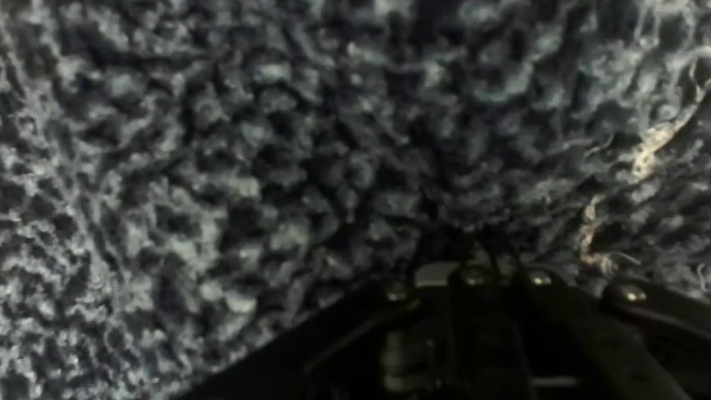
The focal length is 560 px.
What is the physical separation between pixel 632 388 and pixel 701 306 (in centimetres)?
4.1

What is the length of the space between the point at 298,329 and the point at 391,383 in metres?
0.024

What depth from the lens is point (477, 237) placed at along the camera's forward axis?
14.5cm

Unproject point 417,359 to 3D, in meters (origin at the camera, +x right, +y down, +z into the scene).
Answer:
(0.014, 0.035, 0.123)

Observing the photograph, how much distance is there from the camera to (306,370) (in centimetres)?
9.7

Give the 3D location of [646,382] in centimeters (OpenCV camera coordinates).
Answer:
(4.5, 2.8, 8.6)

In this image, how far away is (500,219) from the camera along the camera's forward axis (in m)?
0.138

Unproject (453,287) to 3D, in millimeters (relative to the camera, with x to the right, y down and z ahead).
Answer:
(22, 19, 124)

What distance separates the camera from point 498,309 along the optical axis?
11.1 cm

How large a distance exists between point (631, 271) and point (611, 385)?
0.219 ft

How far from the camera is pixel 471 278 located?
12.6cm

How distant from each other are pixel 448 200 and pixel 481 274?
0.75 inches

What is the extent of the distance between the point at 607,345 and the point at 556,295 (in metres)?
0.021

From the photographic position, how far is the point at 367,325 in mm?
109

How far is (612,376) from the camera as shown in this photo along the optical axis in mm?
88

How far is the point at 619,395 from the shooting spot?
0.084m

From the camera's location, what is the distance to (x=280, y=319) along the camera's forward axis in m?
0.138
